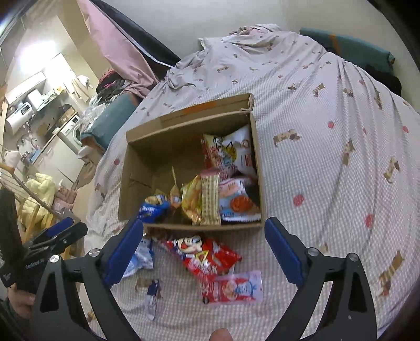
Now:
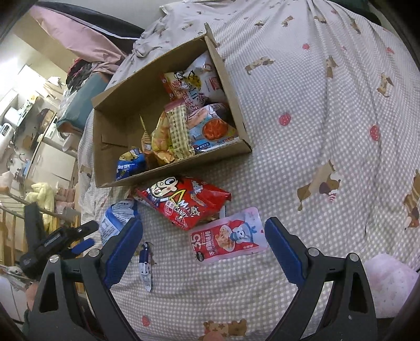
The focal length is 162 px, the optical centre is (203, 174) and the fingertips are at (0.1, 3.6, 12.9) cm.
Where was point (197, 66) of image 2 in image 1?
[236, 140]
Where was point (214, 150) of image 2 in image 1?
[237, 223]
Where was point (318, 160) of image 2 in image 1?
[317, 241]
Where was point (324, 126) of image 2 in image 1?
[328, 211]
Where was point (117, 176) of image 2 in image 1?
[139, 214]
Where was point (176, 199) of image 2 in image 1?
[200, 258]
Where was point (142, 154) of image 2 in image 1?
[167, 203]
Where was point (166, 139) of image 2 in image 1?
[196, 200]
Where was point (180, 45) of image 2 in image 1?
[226, 113]
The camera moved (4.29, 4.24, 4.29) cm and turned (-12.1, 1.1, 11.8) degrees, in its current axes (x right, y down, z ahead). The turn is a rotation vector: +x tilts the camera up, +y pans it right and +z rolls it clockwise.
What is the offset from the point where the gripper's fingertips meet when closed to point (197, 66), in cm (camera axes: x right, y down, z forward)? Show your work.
Same point in image 1: (236, 140)
Lens distortion: too large to triangulate
Estimated depth: about 21.1 cm
Right of the camera: about -0.9 cm
Down from the camera: about -16.7 cm
Offset = (right, down, depth) - fingertips = (-0.9, -16.7, 21.1) - (0.1, 3.6, 12.9) = (-1.0, -20.3, 8.2) cm
If I closed now, would that point be between the fingertips? no
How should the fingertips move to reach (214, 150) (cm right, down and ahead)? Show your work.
Same point in image 1: (237, 223)
Lens distortion: too large to triangulate
Estimated depth: about 17.5 cm
Right of the camera = (x - centre x) * depth / focal length = (214 - 203) * 17.5 / 162 = 1.2 cm
Down from the camera = (y - centre y) * depth / focal length = (150 - 174) * 17.5 / 162 = -2.6 cm
Offset = (right, down, depth) - fingertips = (1.2, -2.6, 17.5) - (0.1, 3.6, 12.9) = (1.1, -6.2, 4.6) cm
If I closed now, would that point be between the fingertips? no
